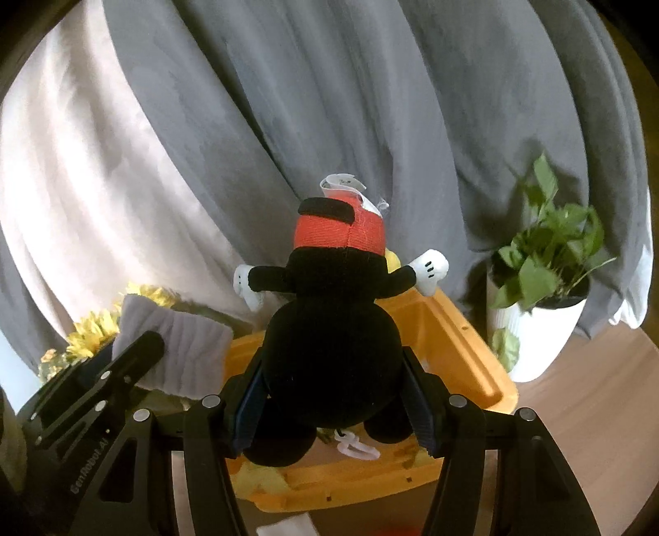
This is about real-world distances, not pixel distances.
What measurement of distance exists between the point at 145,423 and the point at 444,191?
0.297m

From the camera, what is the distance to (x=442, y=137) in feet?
0.684

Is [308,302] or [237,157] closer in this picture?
[308,302]

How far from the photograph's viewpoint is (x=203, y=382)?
0.462ft

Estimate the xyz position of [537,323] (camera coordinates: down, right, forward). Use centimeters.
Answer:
(3.9, 20.4, 19.1)

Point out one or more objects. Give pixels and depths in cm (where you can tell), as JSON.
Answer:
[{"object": "white cloth", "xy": [283, 528]}, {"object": "black plush mouse toy", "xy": [333, 330], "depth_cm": 9.3}, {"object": "orange bin", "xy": [465, 351], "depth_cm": 20.5}, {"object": "potted green plant", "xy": [543, 289], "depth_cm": 15.1}]

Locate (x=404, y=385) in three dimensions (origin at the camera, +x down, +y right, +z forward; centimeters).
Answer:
(4.0, 2.8, 9.2)

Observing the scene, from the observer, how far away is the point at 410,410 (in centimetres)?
8.2

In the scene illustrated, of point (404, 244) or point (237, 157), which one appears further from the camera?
point (404, 244)

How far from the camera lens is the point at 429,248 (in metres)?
0.287

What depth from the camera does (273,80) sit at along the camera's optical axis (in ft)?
0.614

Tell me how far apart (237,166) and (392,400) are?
24.5 centimetres

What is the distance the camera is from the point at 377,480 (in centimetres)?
21.7

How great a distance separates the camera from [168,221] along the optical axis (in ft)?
0.923

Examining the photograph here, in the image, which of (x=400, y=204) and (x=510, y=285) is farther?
(x=400, y=204)

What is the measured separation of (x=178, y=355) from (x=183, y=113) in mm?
241

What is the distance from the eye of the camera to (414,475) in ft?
0.693
